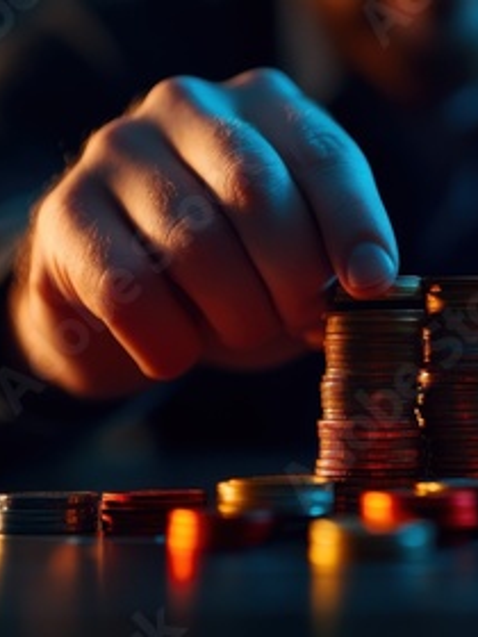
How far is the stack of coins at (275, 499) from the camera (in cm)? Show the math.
Endpoints: (216, 496), (334, 496)
Physical size ≈ 2.6 cm
Apparent size = 334 - 216 = 118 px
Focal length ≈ 2820 px
Distance = focal length · physical size / apparent size = 2820 · 2.6 / 118 = 62.1 cm
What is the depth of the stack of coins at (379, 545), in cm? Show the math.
Endpoints: (307, 542), (434, 542)
Physical size ≈ 2.6 cm
Apparent size = 434 - 307 = 127 px
Distance = focal length · physical size / apparent size = 2820 · 2.6 / 127 = 57.7 cm
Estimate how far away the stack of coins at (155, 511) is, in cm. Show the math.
Endpoints: (99, 508), (206, 503)
Physical size ≈ 2.4 cm
Apparent size = √((206 - 99)² + (508 - 503)²) = 107 px
Distance = focal length · physical size / apparent size = 2820 · 2.4 / 107 = 63.3 cm
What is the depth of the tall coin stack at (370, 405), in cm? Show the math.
Endpoints: (343, 289), (338, 508)
Physical size ≈ 5.2 cm
Apparent size = √((343 - 338)² + (508 - 289)²) = 219 px
Distance = focal length · physical size / apparent size = 2820 · 5.2 / 219 = 67.0 cm
